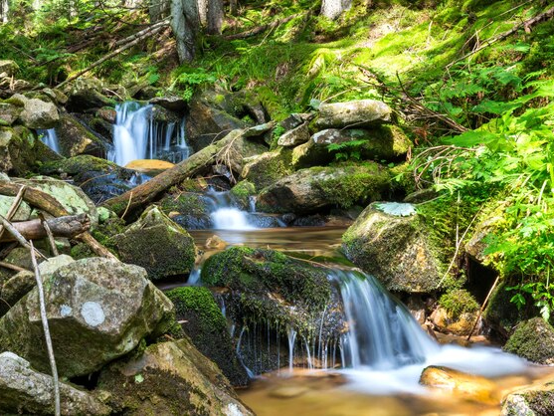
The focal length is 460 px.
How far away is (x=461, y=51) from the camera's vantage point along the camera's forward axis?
308 inches

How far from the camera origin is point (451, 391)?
138 inches

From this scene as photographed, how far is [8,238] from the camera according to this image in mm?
3545

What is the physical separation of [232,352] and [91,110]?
377 inches

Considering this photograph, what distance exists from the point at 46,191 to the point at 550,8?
7320 millimetres

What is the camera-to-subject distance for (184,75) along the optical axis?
1194 cm

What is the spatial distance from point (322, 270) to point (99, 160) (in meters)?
5.85

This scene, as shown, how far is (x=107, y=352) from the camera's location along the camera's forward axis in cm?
231

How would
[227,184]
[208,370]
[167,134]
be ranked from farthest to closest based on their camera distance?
[167,134]
[227,184]
[208,370]

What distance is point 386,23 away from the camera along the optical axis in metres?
11.3

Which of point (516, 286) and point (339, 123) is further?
point (339, 123)

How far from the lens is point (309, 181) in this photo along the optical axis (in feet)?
23.2

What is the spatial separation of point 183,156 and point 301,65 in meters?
3.52

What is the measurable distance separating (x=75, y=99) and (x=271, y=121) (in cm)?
532

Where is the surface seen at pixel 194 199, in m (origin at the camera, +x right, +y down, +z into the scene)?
(-1.36, -0.14, 7.64)

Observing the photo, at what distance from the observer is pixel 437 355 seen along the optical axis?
4.23 m

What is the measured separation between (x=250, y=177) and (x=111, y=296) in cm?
621

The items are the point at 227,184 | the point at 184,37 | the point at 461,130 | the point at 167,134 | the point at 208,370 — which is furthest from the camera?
the point at 184,37

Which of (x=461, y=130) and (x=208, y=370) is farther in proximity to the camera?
(x=461, y=130)

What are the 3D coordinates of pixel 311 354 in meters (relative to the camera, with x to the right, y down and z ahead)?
(0.30, 1.28, 4.05)

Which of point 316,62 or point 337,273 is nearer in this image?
point 337,273

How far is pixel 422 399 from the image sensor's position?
11.3 ft

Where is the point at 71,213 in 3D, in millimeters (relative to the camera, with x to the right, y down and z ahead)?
(-2078, 55, 4647)
